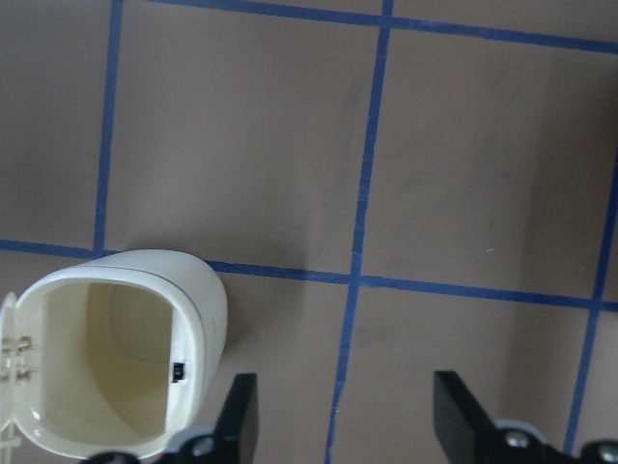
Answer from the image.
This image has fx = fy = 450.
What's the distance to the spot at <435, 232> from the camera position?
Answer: The depth is 0.420 meters.
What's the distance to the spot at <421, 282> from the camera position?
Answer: The depth is 0.426 meters.
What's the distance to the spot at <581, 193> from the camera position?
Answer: The depth is 0.418 meters.
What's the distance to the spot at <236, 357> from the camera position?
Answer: The depth is 0.432 meters.
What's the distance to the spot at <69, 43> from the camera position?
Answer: The depth is 0.398 meters.
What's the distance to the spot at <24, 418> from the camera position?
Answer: The depth is 0.292 meters.
